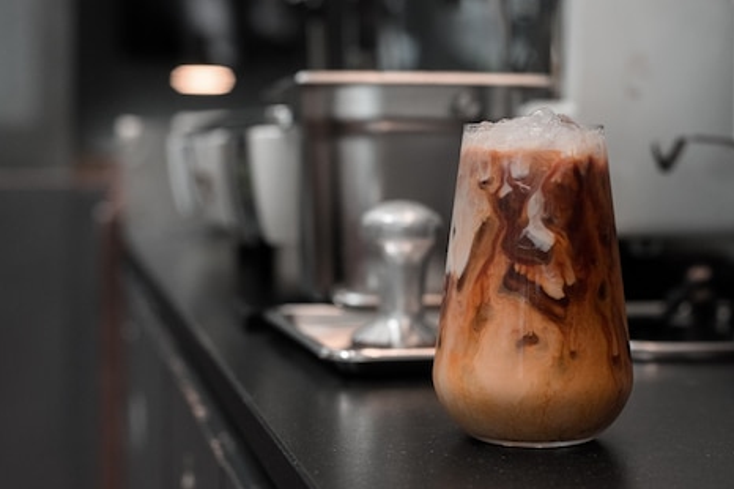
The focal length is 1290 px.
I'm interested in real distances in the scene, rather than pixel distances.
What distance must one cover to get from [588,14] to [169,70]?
3488 millimetres

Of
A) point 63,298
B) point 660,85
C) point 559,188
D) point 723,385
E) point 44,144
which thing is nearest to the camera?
point 559,188

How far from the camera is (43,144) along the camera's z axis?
11.1 ft

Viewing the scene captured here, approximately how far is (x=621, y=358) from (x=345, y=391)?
0.20m

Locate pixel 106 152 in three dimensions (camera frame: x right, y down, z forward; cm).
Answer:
(-87, -31, 429)

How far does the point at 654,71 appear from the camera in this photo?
3.30ft

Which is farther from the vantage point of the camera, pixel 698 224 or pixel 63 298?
pixel 63 298

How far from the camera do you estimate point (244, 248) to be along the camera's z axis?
1724 millimetres

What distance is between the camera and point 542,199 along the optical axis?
566mm

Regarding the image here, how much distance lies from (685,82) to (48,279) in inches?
77.7

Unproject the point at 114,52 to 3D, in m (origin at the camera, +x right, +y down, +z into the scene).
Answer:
(-0.85, -0.64, 4.33)

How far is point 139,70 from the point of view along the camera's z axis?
171 inches

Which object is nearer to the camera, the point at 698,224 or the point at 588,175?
the point at 588,175

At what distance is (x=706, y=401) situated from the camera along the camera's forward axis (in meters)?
0.71

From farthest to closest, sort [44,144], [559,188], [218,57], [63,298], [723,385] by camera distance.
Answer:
[218,57] → [44,144] → [63,298] → [723,385] → [559,188]

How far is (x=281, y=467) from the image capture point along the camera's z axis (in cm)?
57

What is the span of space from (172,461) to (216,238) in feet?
3.51

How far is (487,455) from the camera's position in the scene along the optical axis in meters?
0.57

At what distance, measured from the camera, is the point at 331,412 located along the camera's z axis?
0.66 metres

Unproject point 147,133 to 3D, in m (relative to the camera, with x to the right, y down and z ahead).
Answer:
(-0.43, -0.22, 2.51)

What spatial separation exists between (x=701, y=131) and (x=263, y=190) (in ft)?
1.90

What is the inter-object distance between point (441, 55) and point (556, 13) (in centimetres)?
52

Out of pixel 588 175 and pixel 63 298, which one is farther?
pixel 63 298
